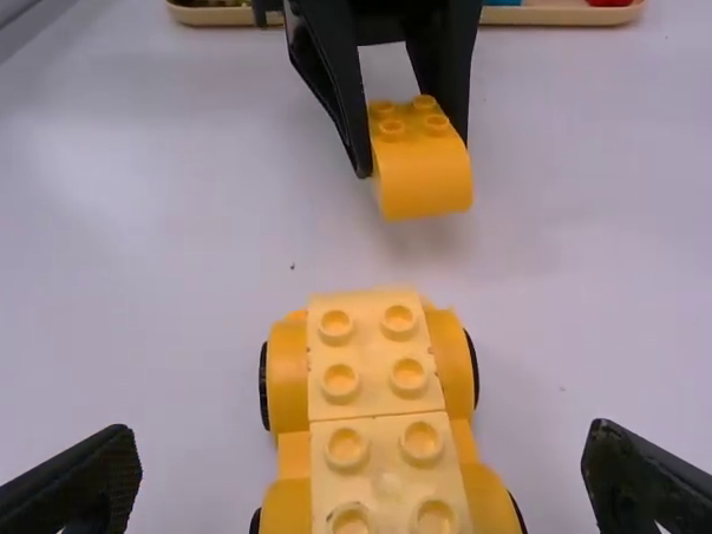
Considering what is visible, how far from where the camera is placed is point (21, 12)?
0.348m

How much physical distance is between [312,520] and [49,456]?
3.81 inches

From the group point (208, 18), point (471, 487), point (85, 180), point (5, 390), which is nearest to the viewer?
point (471, 487)

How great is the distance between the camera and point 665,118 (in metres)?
0.265

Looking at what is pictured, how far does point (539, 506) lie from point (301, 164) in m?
0.181

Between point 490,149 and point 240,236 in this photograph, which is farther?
point 490,149

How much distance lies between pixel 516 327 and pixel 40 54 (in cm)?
37.4

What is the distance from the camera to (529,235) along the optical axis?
0.659 ft

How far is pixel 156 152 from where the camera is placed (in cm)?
24.8

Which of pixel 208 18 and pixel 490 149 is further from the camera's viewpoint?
pixel 208 18

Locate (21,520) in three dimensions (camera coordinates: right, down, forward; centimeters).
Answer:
(-4.7, 3.5, 6.3)

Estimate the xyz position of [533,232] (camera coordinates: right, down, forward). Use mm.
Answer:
(77, -15, 202)

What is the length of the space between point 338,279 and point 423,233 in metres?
0.045

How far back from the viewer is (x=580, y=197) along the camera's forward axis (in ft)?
0.716

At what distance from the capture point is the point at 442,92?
0.585ft

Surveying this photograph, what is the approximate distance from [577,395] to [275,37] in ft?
1.058

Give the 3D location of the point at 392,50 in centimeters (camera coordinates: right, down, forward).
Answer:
(2.6, -15.3, 33.1)

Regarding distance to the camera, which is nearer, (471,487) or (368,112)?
(471,487)

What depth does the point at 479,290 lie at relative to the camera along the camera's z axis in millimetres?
180

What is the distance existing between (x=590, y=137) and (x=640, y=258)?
92 mm

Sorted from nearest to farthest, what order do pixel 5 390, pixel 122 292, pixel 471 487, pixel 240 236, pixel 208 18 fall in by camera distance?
pixel 471 487 < pixel 5 390 < pixel 122 292 < pixel 240 236 < pixel 208 18

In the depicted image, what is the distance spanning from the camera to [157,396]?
0.151m

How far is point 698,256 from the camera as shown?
0.626ft
